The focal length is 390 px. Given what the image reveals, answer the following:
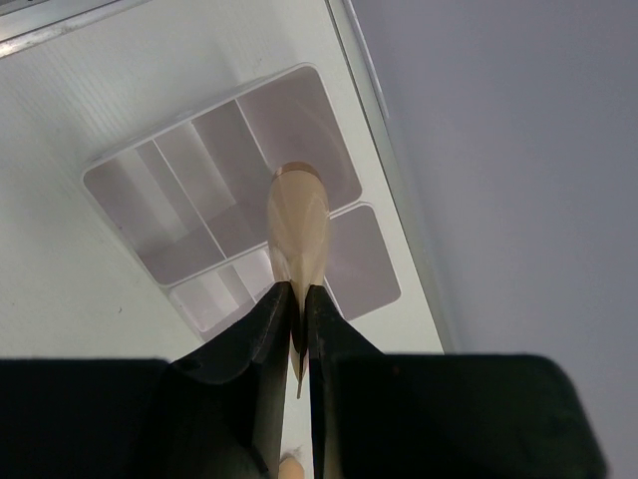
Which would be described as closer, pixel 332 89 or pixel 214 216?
pixel 214 216

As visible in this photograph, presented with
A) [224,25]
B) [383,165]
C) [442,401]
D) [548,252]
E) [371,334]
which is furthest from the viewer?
[371,334]

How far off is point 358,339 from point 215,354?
32 mm

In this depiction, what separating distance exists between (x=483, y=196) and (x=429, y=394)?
1.334ft

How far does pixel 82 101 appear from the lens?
28.3 centimetres

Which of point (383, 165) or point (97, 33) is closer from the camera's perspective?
point (97, 33)

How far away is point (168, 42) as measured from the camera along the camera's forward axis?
30.4cm

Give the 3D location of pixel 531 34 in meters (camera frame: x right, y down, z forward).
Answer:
(0.154, -0.150, 0.274)

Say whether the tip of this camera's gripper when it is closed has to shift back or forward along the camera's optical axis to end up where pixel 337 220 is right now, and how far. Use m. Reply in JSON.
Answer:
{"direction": "forward", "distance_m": 0.129}

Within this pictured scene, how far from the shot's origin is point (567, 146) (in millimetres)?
299

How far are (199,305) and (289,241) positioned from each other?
0.787ft

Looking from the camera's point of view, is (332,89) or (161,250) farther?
(332,89)

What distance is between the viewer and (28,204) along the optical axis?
278 mm

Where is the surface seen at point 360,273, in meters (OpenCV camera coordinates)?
(0.036, 0.023, 0.311)

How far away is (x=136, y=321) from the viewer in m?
0.338

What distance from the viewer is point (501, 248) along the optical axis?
421mm

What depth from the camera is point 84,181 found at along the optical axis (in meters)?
0.235

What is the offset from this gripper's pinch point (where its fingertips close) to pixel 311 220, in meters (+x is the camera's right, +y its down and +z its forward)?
(0.004, -0.027, 0.012)

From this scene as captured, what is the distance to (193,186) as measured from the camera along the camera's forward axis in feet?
1.100

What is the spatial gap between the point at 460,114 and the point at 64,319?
0.387m

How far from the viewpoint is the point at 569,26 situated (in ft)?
0.829

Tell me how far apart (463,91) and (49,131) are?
1.101ft

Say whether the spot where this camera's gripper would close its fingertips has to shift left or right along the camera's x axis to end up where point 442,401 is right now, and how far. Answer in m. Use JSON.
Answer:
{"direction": "right", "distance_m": 0.016}

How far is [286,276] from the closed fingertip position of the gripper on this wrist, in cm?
0.7

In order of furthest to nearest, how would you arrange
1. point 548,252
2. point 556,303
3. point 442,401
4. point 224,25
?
point 556,303 → point 548,252 → point 224,25 → point 442,401

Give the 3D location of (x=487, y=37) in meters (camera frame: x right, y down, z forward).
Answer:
(0.134, -0.162, 0.300)
